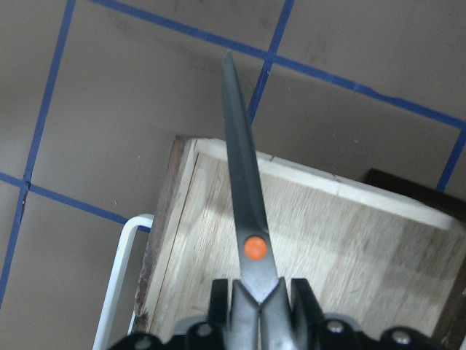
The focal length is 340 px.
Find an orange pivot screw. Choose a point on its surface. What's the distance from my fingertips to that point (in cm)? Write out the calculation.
Where the fingertips would meet: at (259, 298), depth ~ 16.0 cm
Orange pivot screw: at (255, 244), depth ~ 14.3 cm
Forward = object depth - fingertip depth = 14.3 - 16.0 = -1.7 cm
Right of the fingertips ~ -0.3 cm
Down from the fingertips ~ -2.9 cm
Total distance = sqrt(forward**2 + right**2 + down**2) = sqrt((-1.7)**2 + (-0.3)**2 + (-2.9)**2) = 3.4 cm
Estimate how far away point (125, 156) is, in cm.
41.0
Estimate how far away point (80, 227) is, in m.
0.426
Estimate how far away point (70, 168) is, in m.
0.416
